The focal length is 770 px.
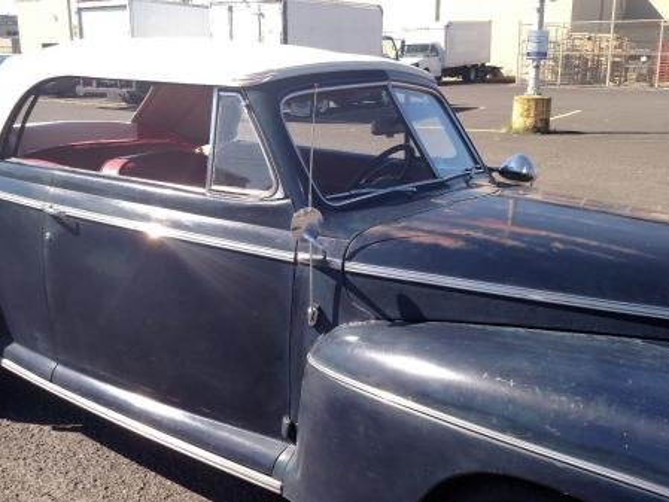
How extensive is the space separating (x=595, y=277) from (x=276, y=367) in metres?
1.09

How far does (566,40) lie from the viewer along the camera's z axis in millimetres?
34720

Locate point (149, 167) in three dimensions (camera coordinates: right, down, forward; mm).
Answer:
(-828, -374, 3421)

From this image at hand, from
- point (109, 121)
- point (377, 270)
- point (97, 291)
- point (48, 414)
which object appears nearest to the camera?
point (377, 270)

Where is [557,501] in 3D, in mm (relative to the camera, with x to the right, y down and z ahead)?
(566, 635, 1979)

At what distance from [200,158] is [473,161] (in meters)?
1.30

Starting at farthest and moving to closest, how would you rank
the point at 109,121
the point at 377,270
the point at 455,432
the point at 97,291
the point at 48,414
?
the point at 109,121 → the point at 48,414 → the point at 97,291 → the point at 377,270 → the point at 455,432

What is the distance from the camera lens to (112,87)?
3671 mm

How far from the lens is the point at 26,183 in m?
3.45

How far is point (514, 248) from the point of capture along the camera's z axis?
2545 mm

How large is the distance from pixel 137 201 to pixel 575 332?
5.69 feet

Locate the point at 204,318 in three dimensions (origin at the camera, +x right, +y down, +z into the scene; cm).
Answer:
(-48, 25, 281)

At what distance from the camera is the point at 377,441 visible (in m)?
2.26

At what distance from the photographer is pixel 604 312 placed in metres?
2.30

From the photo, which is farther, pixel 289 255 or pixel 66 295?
pixel 66 295

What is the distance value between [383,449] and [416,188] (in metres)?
1.31

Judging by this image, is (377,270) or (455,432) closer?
(455,432)

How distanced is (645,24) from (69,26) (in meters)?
27.4

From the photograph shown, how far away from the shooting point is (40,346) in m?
3.46

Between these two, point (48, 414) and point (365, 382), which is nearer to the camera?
point (365, 382)

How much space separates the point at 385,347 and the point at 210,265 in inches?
31.1

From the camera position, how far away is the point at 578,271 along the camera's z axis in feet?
7.94

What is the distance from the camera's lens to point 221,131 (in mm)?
2940
